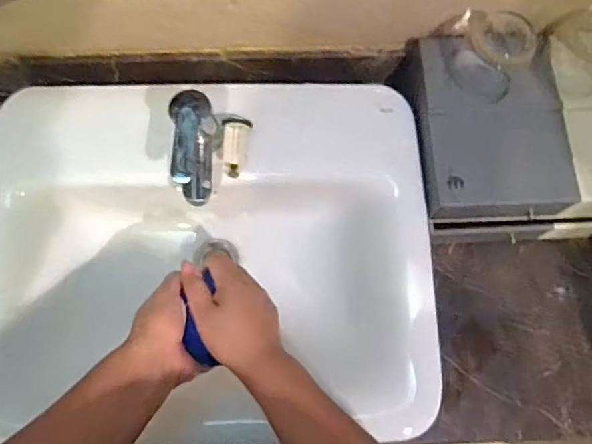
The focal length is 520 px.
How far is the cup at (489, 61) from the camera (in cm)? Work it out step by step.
Edges: (510, 11), (468, 92)
True size ~ 10.9 cm
Size in the image = sqrt((510 - 468)**2 + (92 - 11)**2) = 91 px
Depth = focal length * true size / size in the image = 520 * 10.9 / 91 = 62.3 cm
